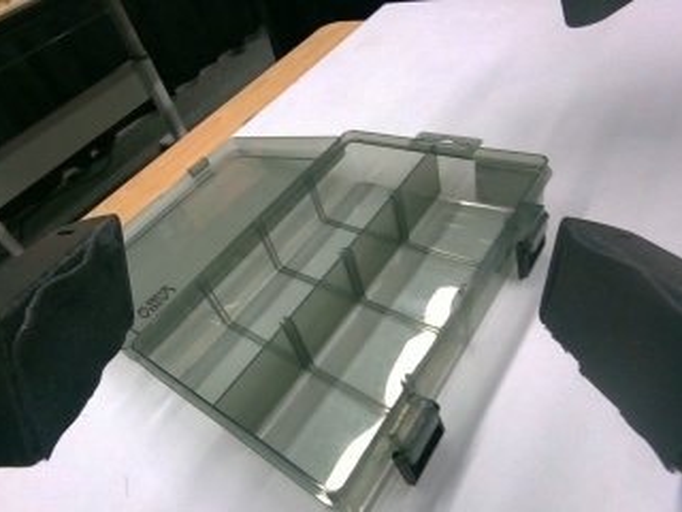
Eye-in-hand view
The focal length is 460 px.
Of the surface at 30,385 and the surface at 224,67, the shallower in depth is the surface at 30,385.
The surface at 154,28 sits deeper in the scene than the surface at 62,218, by 37.6 cm.
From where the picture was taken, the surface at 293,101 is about 46.3 cm away.
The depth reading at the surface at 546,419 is 19.6 cm.
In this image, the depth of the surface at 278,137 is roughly 39.1 cm.
